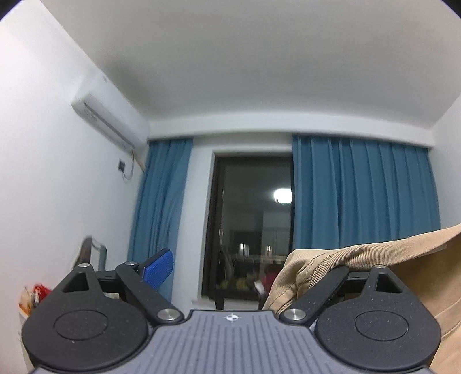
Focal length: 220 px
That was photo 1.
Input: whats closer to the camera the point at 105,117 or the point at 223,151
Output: the point at 105,117
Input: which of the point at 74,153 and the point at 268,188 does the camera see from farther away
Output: the point at 268,188
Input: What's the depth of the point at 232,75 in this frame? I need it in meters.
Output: approximately 1.55m
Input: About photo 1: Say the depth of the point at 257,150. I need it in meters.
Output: approximately 2.13m
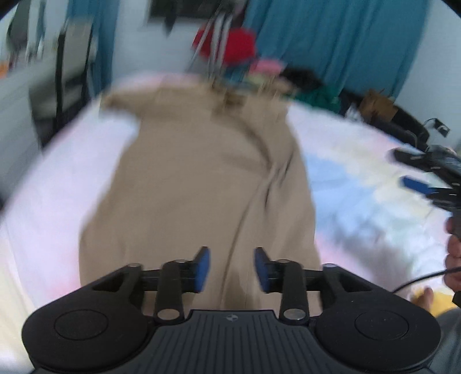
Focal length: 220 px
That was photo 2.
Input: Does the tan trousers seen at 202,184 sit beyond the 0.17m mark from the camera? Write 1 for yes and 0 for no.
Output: 1
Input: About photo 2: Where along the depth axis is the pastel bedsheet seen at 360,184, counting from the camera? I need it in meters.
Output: approximately 0.46m
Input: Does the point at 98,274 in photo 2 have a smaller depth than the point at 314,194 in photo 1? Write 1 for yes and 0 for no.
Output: 1
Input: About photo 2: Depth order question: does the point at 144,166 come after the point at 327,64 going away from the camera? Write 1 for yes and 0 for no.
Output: 0
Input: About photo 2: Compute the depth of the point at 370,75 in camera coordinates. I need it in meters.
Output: approximately 1.50m
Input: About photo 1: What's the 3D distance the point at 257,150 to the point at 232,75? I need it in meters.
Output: approximately 0.81m
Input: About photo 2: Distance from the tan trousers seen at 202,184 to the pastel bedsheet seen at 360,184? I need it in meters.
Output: approximately 0.38m
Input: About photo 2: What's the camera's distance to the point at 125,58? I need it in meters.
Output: approximately 1.41m
